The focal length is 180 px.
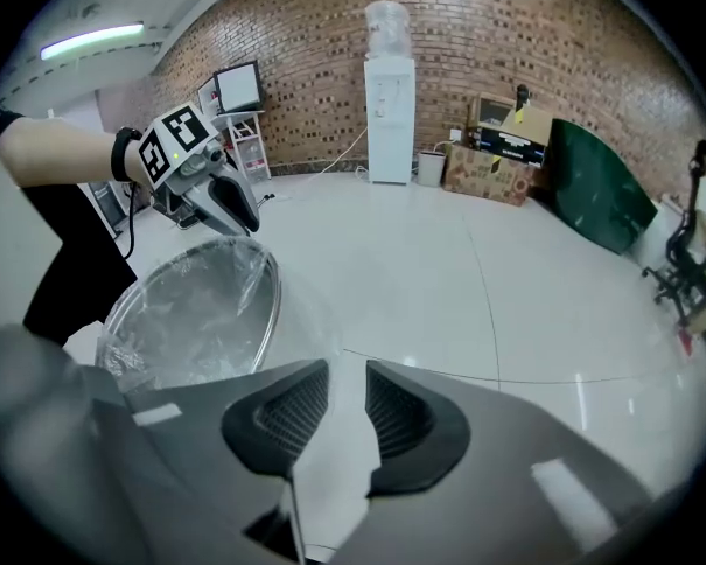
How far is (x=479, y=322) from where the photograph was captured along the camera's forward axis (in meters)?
0.41

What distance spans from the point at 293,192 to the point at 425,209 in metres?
0.97

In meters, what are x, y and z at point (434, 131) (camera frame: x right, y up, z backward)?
(0.670, 1.216, -1.081)

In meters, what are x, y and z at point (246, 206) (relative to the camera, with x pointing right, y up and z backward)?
(-0.158, 0.113, -0.225)

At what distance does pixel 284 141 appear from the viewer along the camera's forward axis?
146.6cm

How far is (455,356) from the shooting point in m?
0.36

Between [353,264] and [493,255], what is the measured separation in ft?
1.81

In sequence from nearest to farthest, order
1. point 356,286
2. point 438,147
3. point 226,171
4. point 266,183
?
point 226,171
point 356,286
point 438,147
point 266,183

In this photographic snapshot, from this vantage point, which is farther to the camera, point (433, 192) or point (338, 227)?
point (433, 192)

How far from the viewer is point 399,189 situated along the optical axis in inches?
43.22

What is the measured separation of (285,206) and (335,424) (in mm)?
1134

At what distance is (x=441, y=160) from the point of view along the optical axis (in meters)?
0.98

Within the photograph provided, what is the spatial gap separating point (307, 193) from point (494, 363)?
135.0cm

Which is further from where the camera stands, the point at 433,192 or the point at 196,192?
the point at 433,192

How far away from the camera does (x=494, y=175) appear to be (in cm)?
87.1

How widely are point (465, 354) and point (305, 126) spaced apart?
2.05 metres

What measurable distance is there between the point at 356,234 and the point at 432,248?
31.1cm

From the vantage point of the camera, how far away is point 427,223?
76.0 cm

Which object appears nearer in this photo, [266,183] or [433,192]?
[433,192]

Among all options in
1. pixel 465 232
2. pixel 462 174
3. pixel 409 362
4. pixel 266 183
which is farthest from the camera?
pixel 266 183

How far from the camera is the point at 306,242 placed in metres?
0.71

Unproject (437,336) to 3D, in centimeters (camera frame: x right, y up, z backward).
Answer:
(20.4, -13.2, -39.8)

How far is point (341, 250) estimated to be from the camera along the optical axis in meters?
0.65
